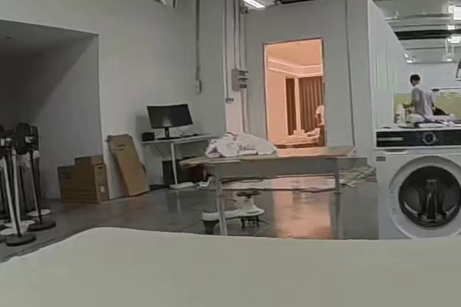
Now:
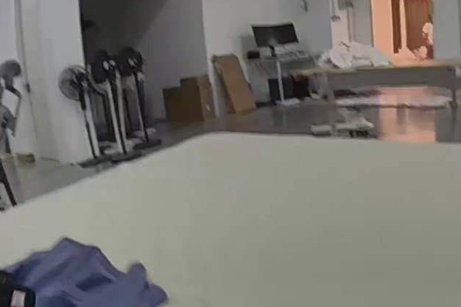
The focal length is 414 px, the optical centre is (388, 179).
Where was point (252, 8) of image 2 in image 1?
[148, 87]
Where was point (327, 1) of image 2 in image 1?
[222, 83]
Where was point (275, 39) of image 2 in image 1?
[169, 121]
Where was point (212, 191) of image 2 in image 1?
[96, 292]
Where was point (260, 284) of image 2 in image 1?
out of view
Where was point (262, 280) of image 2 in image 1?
out of view
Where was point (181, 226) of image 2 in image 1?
out of view
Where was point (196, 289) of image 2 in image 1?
out of view
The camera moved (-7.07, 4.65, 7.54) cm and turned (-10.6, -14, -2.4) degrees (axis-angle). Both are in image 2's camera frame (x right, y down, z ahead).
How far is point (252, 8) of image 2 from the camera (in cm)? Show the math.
Same point in image 1: (148, 87)
Lens distortion: too large to triangulate
Estimated depth ≈ 599.5 cm
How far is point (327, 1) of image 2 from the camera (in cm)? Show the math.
Same point in image 1: (222, 83)
Lens distortion: too large to triangulate
Estimated depth ≈ 658.5 cm
